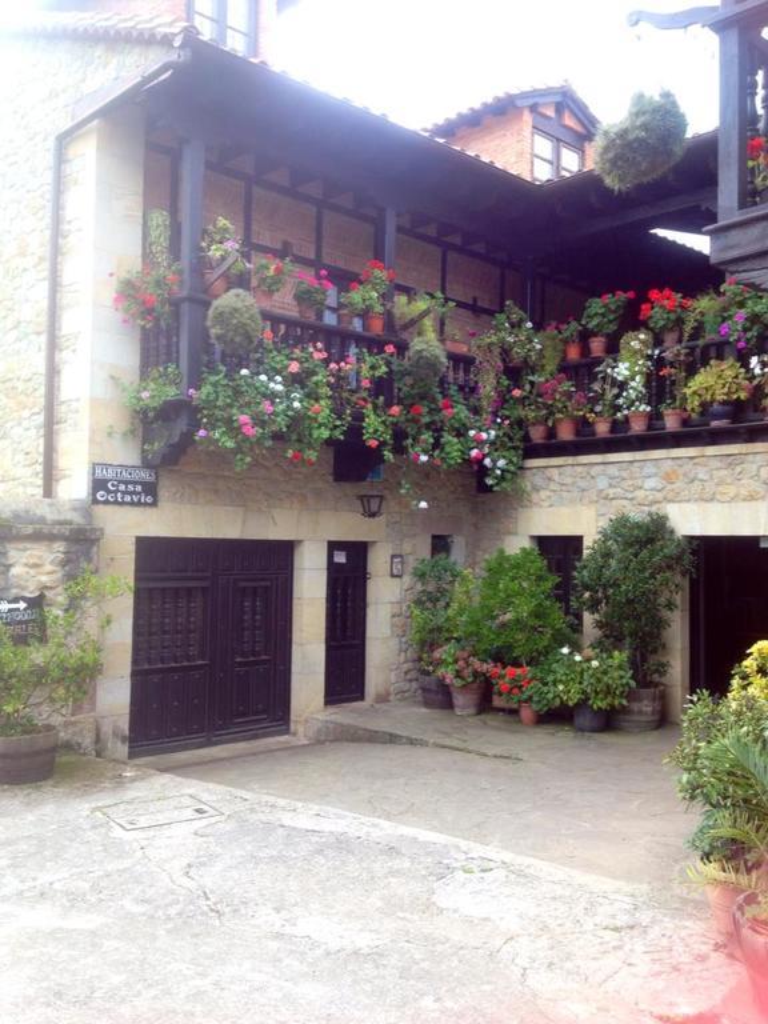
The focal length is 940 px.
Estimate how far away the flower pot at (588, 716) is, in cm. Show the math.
Edges: (573, 718), (608, 718)
Actual span ≈ 35.3 cm
Span in the image = 608 - 573 = 35 px
Depth = focal length * actual span / span in the image = 940 * 35.3 / 35 = 948.1 cm
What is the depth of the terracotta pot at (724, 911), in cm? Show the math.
Edges: (731, 882), (718, 938)
Actual span ≈ 25.3 cm
Span in the image = sqrt((731 - 718)^2 + (938 - 882)^2) = 57 px
Depth = focal length * actual span / span in the image = 940 * 25.3 / 57 = 417.2 cm
